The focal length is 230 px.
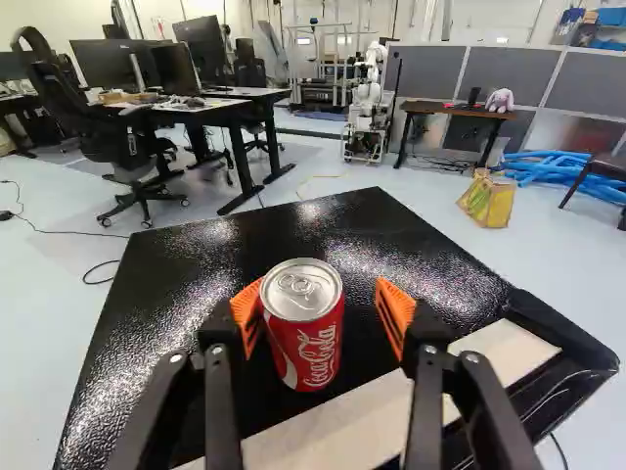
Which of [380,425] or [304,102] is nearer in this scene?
[380,425]

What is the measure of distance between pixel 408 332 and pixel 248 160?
3168 millimetres

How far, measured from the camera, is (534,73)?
2.354m

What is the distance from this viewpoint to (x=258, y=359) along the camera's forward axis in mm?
225

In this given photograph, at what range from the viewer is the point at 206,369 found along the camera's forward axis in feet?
0.364

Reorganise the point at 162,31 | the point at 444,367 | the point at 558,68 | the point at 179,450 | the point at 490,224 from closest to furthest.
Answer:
the point at 444,367 → the point at 179,450 → the point at 490,224 → the point at 558,68 → the point at 162,31

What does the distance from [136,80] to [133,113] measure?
951 mm

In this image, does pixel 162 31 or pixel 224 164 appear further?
pixel 162 31

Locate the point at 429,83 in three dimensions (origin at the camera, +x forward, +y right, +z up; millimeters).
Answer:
(2746, 1278, 1920)

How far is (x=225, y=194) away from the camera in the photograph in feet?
7.293

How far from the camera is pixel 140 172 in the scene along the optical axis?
1743 millimetres

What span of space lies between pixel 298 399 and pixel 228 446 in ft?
0.438

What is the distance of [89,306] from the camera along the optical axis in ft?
3.862

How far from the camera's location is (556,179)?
242.2 centimetres

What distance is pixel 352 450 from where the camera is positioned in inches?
6.69

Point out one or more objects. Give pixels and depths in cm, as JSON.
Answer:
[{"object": "office chair", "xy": [109, 136], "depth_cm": 143.0}, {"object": "yellow bag", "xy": [487, 198], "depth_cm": 180.4}, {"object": "red drink can", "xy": [304, 329], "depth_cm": 14.1}, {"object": "small fridge", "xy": [205, 284], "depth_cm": 29.8}]

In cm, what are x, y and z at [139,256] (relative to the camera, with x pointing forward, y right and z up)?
(33.8, -26.7, -1.6)

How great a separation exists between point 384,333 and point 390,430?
8.5 cm
